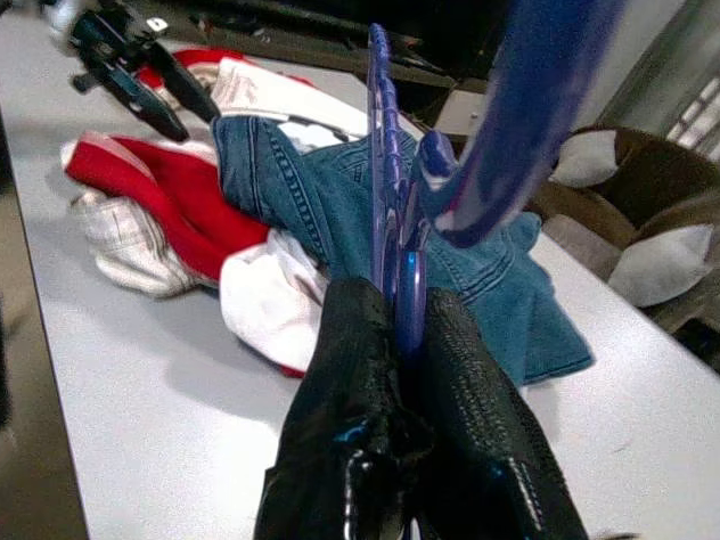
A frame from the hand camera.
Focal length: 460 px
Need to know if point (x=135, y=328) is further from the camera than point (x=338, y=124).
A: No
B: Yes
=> A
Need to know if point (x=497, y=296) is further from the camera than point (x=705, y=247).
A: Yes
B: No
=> B
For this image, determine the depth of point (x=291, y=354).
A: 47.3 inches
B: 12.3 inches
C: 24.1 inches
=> B
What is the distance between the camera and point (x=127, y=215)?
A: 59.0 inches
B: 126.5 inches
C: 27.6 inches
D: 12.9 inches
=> D
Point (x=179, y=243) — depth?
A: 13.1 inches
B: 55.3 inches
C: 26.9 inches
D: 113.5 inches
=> A
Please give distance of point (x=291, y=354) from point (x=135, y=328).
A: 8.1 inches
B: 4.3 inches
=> B
